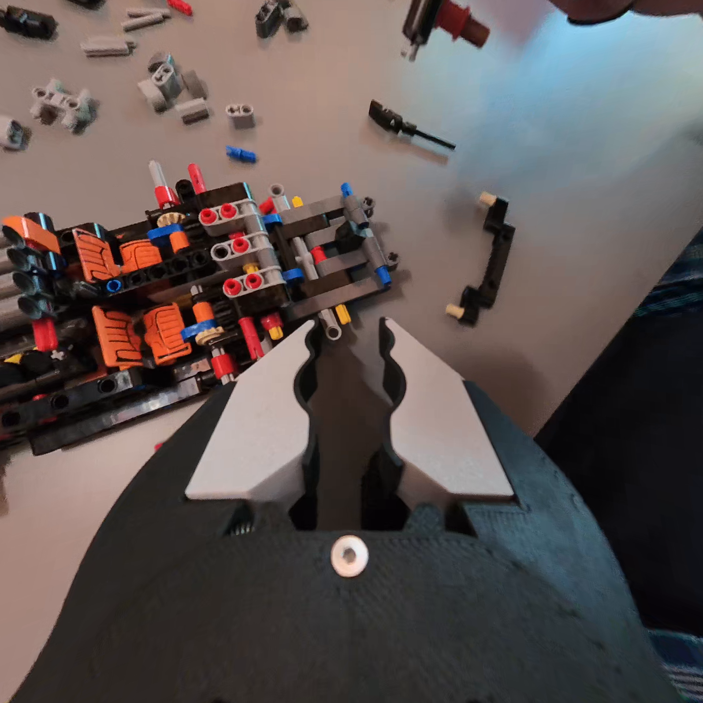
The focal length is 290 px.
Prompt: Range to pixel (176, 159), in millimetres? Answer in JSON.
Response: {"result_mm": 164}

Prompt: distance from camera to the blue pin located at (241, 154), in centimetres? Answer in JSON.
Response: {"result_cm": 16.4}

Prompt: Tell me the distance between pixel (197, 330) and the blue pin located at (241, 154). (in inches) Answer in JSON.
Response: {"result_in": 4.5}

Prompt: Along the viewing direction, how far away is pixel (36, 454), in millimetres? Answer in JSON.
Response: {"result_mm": 119}

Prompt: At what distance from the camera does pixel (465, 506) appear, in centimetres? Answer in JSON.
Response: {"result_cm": 6.0}

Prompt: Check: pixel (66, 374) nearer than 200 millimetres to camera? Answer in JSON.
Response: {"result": true}

